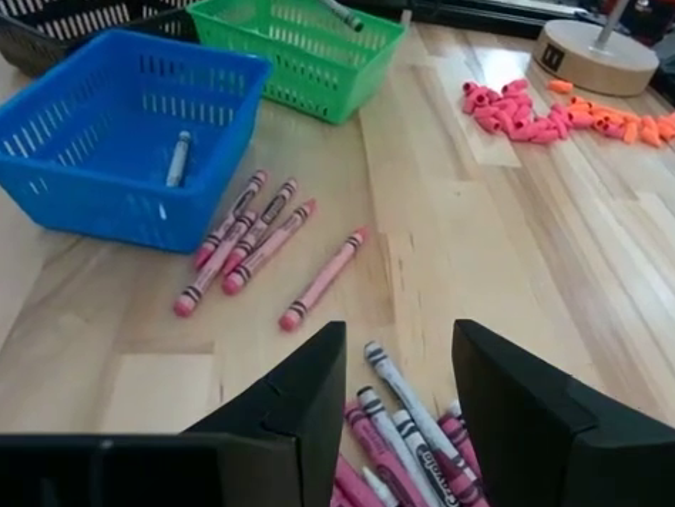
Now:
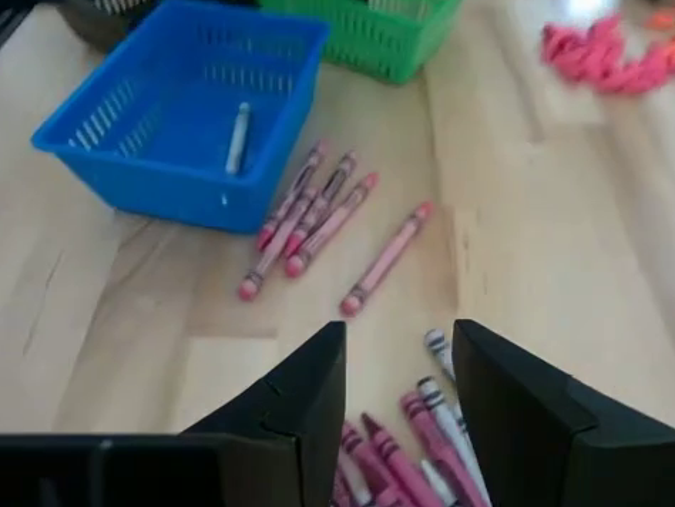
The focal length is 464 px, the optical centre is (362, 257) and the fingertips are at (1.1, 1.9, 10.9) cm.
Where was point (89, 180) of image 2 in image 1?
[14, 192]
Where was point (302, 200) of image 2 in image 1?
[242, 221]
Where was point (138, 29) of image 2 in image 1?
[79, 52]
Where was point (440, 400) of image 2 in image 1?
[380, 408]
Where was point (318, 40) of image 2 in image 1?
[259, 76]
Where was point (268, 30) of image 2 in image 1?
[211, 63]
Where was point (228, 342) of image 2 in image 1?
[162, 358]
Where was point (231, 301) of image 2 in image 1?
[166, 317]
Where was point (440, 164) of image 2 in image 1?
[375, 195]
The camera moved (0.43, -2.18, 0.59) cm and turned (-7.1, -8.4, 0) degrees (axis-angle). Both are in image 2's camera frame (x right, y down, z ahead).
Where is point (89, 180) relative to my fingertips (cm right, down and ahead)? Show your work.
Same point in image 1: (14, 192)
Lens distortion: small
With the camera's turn undone = (14, 192) rotated by (7.1, 8.4, 0) degrees = (104, 141)
Parallax in y = 141 - 180 = -39 px
Pixels from centre = 141 - 257 = -116 px
Depth = (focal length * move down - pixels from centre * move ahead) / parallax = (464 * (-2.18) - (-116) * 0.59) / (-39) = (-1011.52 - (-68.44)) / (-39) = -943.08 / (-39) = 24.2 cm
Right of the camera ~ -14.4 cm
Down from the camera ~ -4.1 cm
From the fingertips = (right, down, depth) - fingertips = (-14.4, -4.1, 24.2) - (1.1, 1.9, 10.9) = (-15.5, -6.0, 13.3) cm
Would the fingertips close on that exact spot? no
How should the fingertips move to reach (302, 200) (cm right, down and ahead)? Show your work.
Same point in image 1: (242, 221)
Lens distortion: small
With the camera's turn undone = (242, 221) rotated by (7.1, 8.4, 0) degrees = (311, 164)
Parallax in y = 164 - 200 = -36 px
Pixels from centre = 164 - 257 = -93 px
Depth = (focal length * move down - pixels from centre * move ahead) / parallax = (464 * (-2.18) - (-93) * 0.59) / (-36) = (-1011.52 - (-54.87)) / (-36) = -956.65 / (-36) = 26.6 cm
Right of the camera = (x - centre x) * depth / focal length = (302 - 362) * 26.6 / 464 = -3.4 cm
Down from the camera = (y - centre y) * depth / focal length = (200 - 257) * 26.6 / 464 = -3.3 cm
From the fingertips = (right, down, depth) - fingertips = (-3.4, -3.3, 26.6) - (1.1, 1.9, 10.9) = (-4.5, -5.2, 15.7) cm
Would the fingertips close on that exact spot? no
